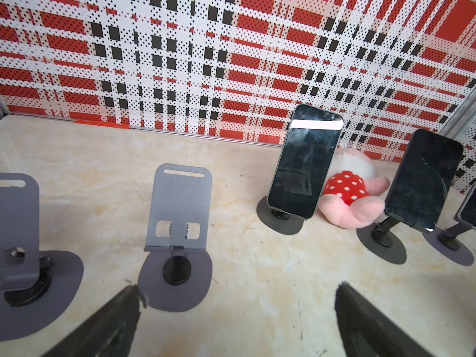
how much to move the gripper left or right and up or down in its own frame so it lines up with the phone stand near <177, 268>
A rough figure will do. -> left: 0.07 metres, down: 0.11 metres
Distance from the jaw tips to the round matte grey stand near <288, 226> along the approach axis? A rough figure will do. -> approximately 0.21 metres
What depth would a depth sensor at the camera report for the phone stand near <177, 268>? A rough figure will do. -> approximately 0.25 metres
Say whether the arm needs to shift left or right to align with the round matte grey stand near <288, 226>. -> right
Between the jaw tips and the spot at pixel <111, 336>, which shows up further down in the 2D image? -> the spot at pixel <111, 336>
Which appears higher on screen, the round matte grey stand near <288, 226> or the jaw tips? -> the round matte grey stand near <288, 226>
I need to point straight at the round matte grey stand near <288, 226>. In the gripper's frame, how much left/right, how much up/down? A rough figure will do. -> right: 0.09 metres, down: 0.13 metres
